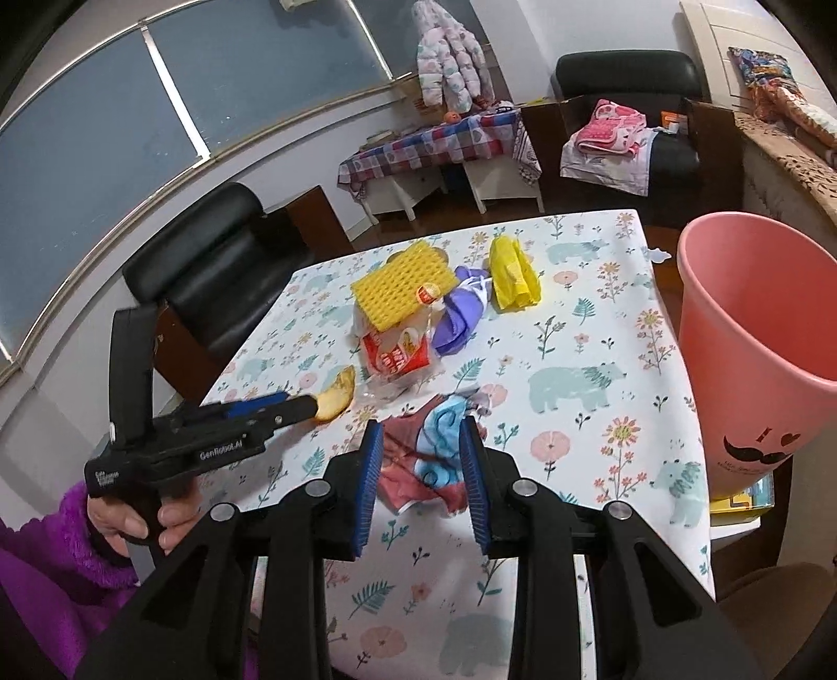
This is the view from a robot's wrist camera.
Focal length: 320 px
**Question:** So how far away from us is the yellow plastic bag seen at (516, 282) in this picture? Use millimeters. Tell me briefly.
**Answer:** It's 259 mm away.

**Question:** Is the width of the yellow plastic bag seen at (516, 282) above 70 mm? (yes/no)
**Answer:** no

